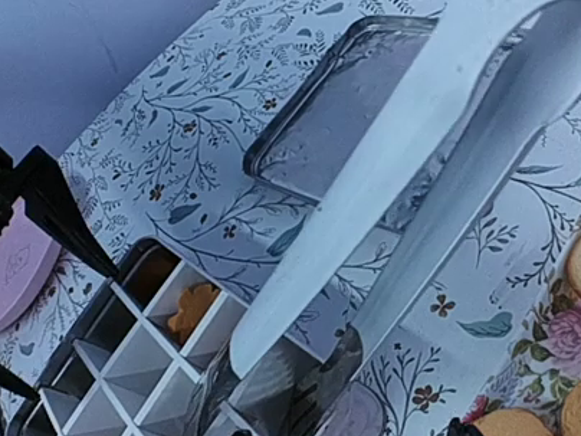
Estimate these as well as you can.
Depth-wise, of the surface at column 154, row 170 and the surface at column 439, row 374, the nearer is the surface at column 439, row 374.
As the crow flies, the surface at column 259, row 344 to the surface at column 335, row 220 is 48 millimetres.
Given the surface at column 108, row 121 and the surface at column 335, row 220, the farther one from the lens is the surface at column 108, row 121.
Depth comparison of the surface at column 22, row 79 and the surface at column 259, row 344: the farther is the surface at column 22, row 79.
